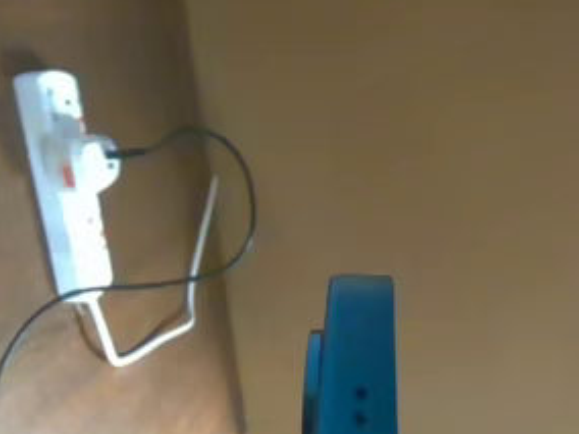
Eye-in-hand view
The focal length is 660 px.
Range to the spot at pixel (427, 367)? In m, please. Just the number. 0.973
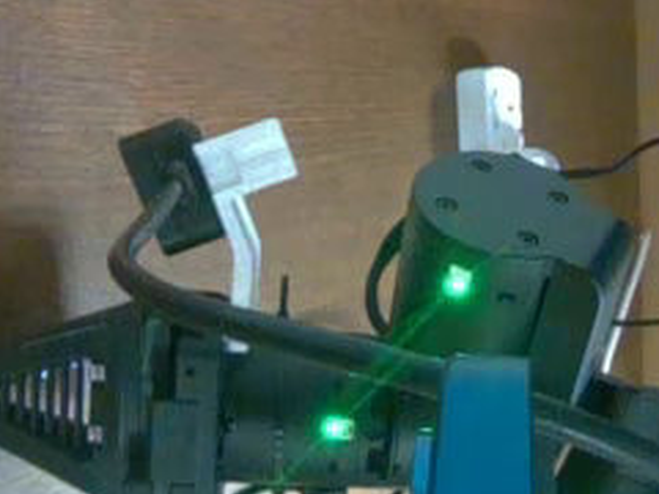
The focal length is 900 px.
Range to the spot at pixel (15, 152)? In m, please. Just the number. 0.367
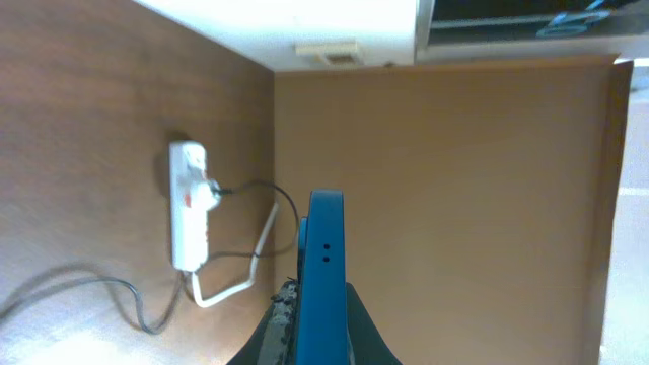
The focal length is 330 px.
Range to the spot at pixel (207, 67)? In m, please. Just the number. 0.603
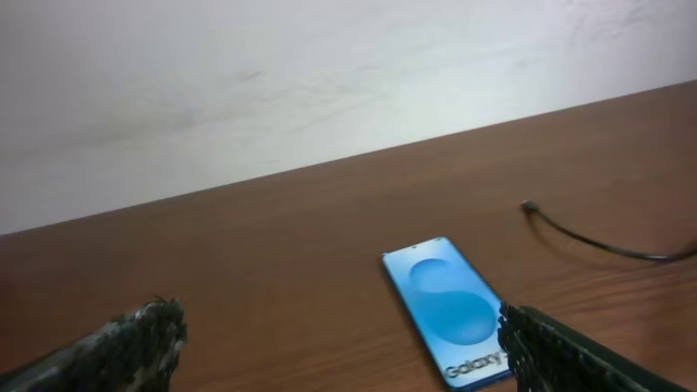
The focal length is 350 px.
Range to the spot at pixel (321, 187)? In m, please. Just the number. 0.557
